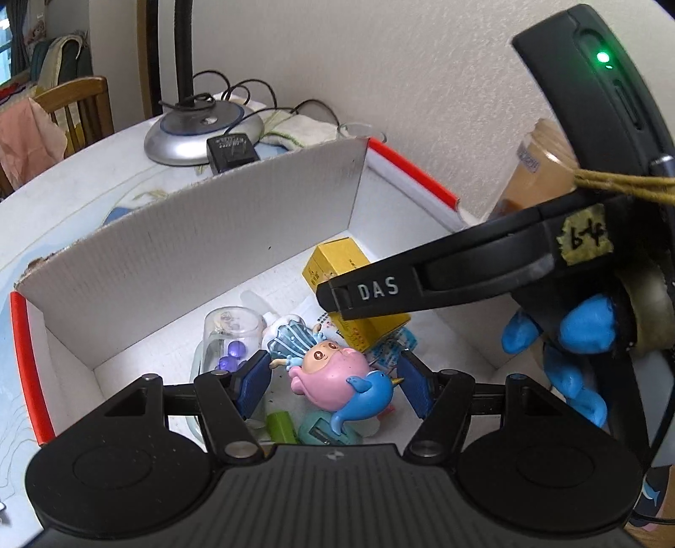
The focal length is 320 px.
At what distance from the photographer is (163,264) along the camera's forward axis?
0.608 ft

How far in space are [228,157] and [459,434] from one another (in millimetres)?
335

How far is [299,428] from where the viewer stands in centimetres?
18.5

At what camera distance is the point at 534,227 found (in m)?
0.071

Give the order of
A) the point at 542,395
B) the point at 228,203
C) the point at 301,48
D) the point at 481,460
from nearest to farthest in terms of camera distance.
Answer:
1. the point at 481,460
2. the point at 542,395
3. the point at 228,203
4. the point at 301,48

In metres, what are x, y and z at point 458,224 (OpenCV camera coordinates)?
(0.089, -0.040, 0.211)

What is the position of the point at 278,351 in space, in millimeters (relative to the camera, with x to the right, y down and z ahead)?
(-28, 34, 153)

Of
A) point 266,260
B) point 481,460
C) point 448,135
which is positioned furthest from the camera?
point 448,135

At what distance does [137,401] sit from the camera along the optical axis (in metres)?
0.078

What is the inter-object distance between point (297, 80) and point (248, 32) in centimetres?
17.4

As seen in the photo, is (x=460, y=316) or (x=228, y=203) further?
(x=460, y=316)

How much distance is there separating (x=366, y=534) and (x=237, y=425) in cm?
4.2

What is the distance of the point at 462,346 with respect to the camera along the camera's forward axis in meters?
0.258

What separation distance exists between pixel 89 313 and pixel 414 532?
209 millimetres

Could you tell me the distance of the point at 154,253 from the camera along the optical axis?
0.572 feet

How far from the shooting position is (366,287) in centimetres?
11.6

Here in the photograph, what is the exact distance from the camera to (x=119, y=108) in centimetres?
138.4

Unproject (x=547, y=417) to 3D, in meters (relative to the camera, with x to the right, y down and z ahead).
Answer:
(0.055, 0.035, 0.062)

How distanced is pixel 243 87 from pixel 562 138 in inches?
19.68

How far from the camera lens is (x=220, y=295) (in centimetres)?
24.9

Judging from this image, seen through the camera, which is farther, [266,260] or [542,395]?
[266,260]

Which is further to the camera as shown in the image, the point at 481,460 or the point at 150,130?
the point at 150,130
